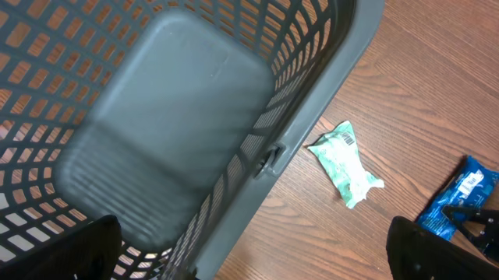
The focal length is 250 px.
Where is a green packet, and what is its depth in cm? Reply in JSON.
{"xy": [335, 150], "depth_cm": 43.8}
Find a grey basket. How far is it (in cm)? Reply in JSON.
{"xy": [207, 78], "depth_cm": 41.8}
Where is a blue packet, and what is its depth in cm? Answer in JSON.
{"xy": [468, 190], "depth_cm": 41.7}
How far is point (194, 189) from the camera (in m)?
0.416
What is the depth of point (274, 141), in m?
0.161
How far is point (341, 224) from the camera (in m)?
0.436
